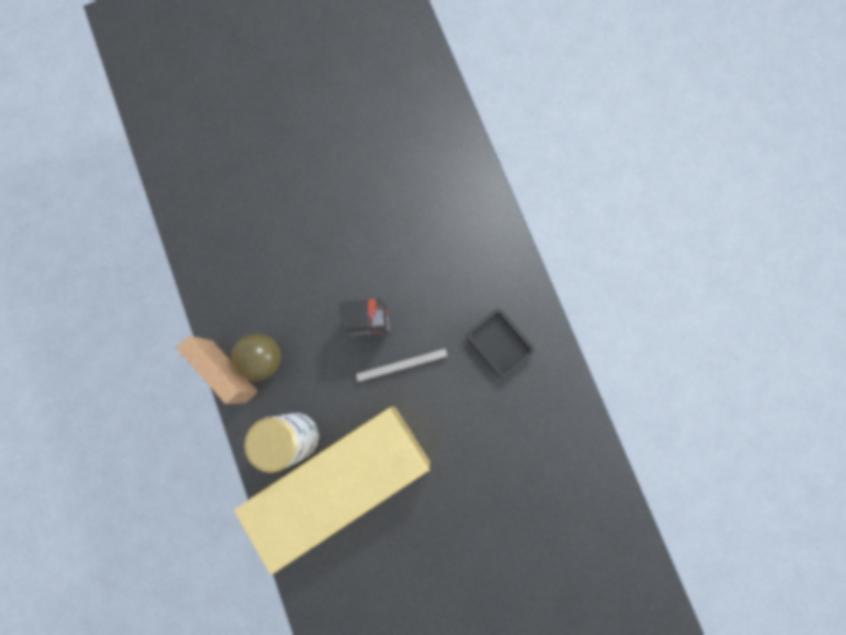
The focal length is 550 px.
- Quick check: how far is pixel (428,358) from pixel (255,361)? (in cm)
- ~24.0 cm.
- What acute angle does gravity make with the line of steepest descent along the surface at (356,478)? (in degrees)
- ~90 deg.
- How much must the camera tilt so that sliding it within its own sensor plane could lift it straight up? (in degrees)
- ~82 deg.
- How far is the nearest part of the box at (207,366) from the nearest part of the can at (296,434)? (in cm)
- ~5.4 cm.
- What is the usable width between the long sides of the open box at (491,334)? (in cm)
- ~5.2 cm.
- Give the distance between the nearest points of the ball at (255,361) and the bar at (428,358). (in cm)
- ~11.0 cm.
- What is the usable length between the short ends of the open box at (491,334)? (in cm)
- ~7.2 cm.
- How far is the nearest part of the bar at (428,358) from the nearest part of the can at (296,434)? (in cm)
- ~8.9 cm.
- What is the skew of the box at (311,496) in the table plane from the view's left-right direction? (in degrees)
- ~33 deg.
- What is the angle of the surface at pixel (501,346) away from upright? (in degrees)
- ~90 deg.
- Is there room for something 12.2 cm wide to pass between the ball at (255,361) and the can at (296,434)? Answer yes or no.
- No.
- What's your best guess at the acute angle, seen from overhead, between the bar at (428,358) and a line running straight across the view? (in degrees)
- ~16 deg.
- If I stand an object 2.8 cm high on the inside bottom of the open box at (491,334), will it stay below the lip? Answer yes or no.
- No.
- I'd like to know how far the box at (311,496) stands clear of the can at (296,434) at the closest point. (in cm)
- ~0.9 cm.
